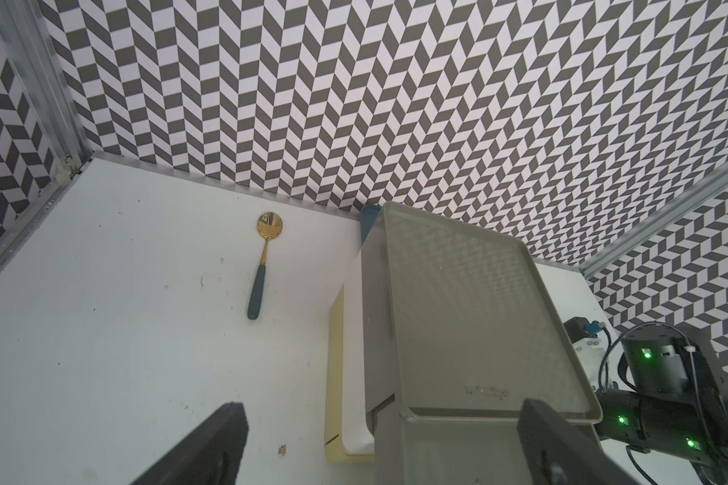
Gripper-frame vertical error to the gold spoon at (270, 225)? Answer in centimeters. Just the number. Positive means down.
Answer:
11.0
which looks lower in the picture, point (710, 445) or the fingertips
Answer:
point (710, 445)
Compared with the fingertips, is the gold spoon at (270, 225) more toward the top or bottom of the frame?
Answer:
top
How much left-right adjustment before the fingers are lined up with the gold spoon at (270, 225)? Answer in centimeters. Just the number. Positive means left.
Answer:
16.8
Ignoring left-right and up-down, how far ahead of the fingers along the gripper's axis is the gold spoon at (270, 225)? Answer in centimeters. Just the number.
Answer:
39.4
